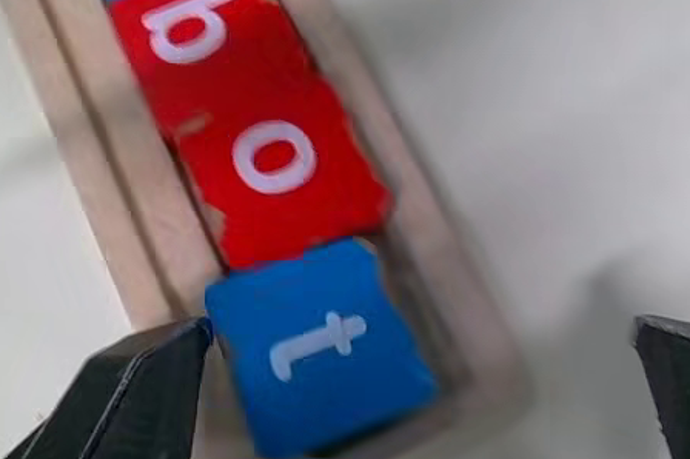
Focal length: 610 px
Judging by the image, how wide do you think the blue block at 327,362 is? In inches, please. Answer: 1.1in
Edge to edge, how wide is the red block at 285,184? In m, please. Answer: 0.032m
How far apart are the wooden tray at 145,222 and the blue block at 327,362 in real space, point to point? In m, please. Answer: 0.051m
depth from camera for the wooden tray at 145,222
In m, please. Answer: 0.123m
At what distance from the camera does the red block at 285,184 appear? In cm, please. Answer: 11.8cm
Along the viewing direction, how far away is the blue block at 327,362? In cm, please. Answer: 10.0cm
